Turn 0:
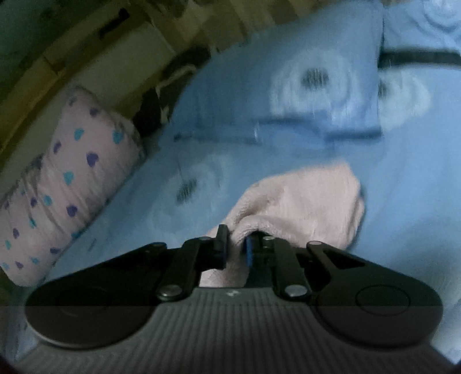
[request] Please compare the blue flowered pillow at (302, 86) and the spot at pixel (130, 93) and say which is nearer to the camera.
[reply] the blue flowered pillow at (302, 86)
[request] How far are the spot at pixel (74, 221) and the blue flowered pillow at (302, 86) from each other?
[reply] 677 mm
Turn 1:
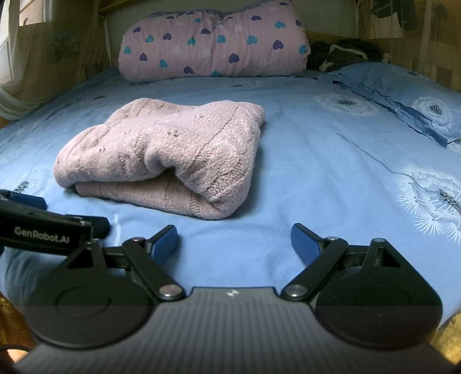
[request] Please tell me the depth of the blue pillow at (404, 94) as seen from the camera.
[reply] 419 mm
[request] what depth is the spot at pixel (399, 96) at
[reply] 427 mm
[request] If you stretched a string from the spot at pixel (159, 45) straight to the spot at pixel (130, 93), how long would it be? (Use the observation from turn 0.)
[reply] 334 mm
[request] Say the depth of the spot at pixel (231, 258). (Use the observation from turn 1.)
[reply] 137 mm
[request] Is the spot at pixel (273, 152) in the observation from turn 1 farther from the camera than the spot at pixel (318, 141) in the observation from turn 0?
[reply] yes
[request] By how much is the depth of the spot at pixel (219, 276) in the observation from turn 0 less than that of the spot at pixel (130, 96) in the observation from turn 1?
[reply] 454 mm
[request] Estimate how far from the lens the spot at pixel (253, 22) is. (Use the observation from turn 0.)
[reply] 618 mm
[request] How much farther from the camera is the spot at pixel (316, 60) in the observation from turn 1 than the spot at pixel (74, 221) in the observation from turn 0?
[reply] 545 mm
